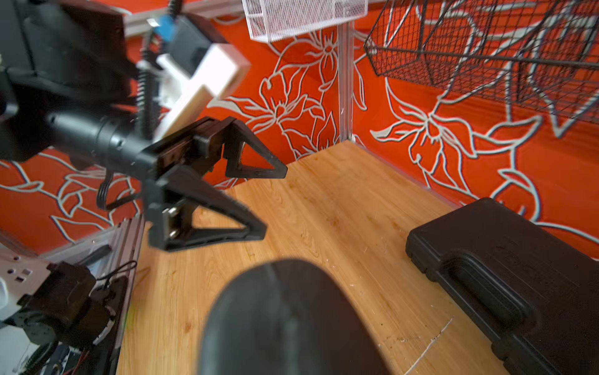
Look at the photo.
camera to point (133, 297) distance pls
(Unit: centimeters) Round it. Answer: 44 cm
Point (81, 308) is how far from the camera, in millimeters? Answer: 358 mm
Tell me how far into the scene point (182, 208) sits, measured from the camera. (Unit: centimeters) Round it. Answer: 17 cm
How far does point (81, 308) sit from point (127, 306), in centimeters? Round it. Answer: 8 cm
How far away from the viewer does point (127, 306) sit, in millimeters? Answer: 432 mm
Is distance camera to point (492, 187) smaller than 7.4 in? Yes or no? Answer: no
